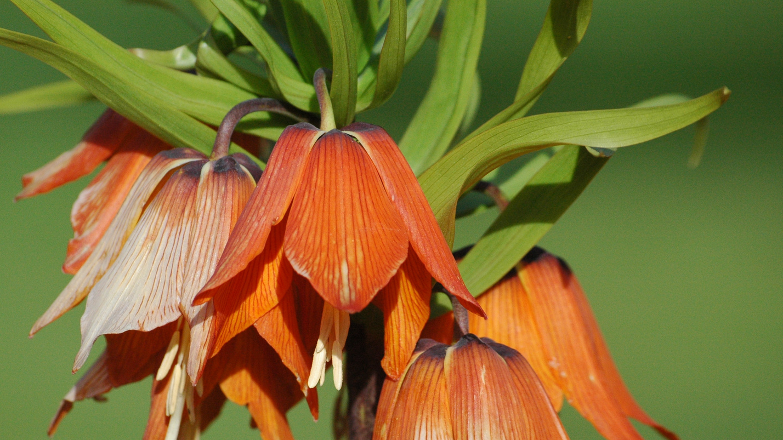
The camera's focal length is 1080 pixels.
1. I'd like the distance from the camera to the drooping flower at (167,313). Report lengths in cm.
22.6 cm
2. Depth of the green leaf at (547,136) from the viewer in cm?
22.2 cm
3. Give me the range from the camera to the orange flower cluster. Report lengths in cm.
23.4 cm
